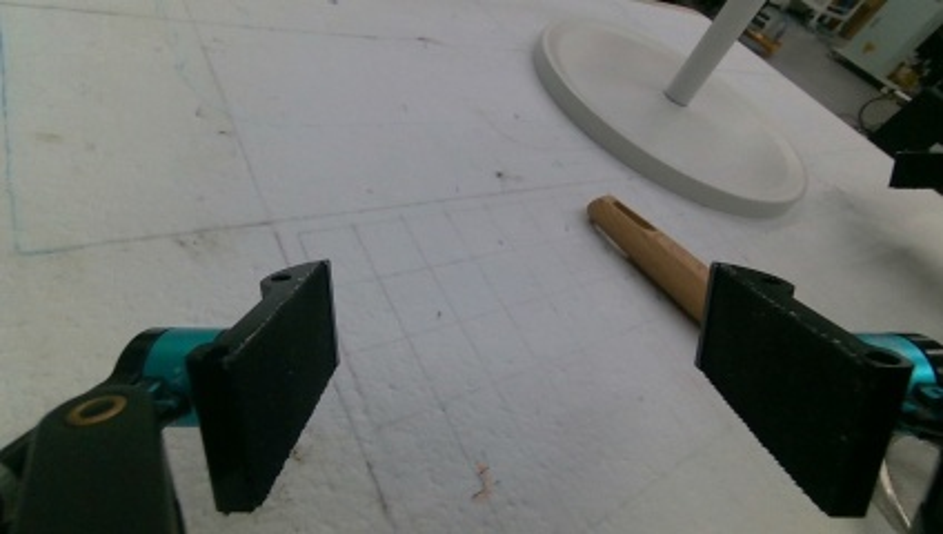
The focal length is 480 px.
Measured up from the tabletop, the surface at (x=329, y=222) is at 0.0 centimeters.
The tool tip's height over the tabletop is 4.8 centimeters.
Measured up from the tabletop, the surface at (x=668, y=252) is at 1.6 centimeters.
